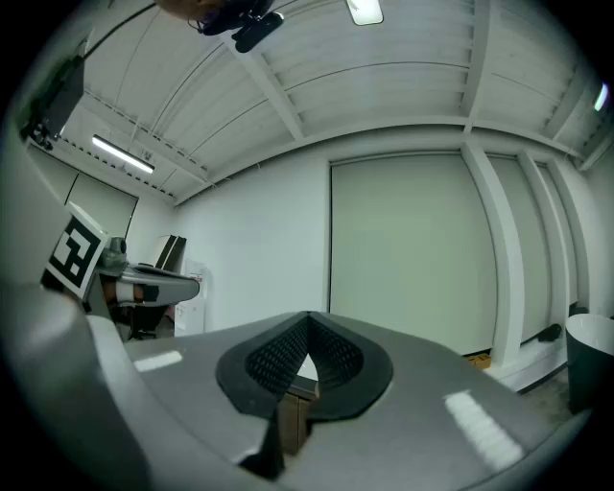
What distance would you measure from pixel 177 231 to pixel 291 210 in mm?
3051

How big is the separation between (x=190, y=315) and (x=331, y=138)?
2640mm

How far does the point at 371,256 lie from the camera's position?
3.820 feet

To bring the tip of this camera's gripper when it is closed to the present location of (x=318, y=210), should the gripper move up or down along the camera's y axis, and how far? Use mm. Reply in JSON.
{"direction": "up", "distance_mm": 319}

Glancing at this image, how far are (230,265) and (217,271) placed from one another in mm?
282

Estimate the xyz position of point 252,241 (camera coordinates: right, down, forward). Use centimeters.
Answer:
(-61.5, 0.9, 147.4)

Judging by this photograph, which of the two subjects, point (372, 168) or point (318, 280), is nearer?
point (318, 280)

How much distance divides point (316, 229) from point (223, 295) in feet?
4.329

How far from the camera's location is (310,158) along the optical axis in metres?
1.475

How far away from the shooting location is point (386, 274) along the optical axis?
1.079 m

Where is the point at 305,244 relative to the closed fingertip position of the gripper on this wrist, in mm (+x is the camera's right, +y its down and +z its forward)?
(-34, -22, 1113)

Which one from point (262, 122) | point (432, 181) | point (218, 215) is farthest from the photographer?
point (218, 215)

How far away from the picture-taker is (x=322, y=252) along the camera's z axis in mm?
1142

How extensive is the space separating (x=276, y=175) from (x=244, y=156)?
0.657 meters

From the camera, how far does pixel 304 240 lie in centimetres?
123.5

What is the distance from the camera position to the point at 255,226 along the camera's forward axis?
151.4cm

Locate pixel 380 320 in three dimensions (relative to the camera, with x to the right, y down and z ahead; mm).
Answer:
(565, 651, 1006)

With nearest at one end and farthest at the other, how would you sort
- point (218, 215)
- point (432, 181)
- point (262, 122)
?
point (432, 181), point (262, 122), point (218, 215)

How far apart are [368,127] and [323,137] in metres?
0.467

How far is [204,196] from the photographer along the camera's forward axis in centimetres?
230.5

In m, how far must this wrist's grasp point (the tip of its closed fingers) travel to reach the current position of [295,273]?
1.105

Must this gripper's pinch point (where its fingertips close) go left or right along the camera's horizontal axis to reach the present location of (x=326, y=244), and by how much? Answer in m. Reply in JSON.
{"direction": "right", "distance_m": 0.146}

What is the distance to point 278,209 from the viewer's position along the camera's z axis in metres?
1.444

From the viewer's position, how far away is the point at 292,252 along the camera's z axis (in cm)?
125.1

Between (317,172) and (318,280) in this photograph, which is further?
(317,172)

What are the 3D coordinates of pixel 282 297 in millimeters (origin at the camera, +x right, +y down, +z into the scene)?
(-239, 493, 1171)

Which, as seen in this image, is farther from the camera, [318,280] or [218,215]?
[218,215]
